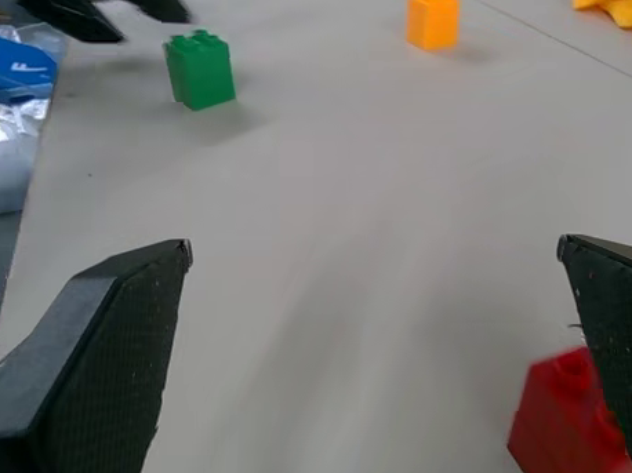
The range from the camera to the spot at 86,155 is 32.1 cm.
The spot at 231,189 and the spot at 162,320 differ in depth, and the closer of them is the spot at 162,320.
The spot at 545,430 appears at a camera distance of 14.3 cm.
